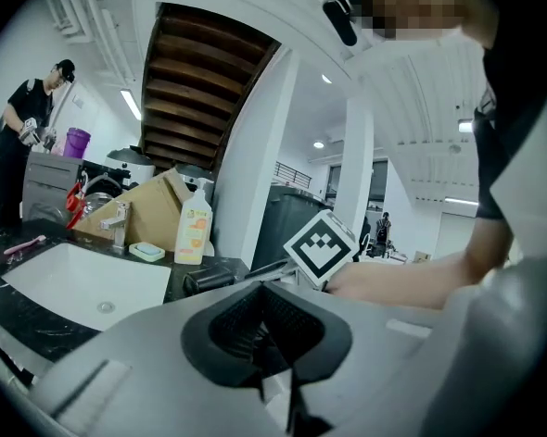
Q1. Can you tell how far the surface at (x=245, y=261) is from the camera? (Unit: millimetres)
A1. approx. 915 mm

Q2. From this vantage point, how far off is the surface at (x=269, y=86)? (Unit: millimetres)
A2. approx. 1101 mm

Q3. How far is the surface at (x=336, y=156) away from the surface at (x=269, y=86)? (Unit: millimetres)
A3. approx. 5009 mm

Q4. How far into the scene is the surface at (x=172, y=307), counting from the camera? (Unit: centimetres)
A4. approx. 6.0 cm

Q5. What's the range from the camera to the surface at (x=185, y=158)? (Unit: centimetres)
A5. approx. 199.4 cm

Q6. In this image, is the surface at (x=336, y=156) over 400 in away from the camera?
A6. no

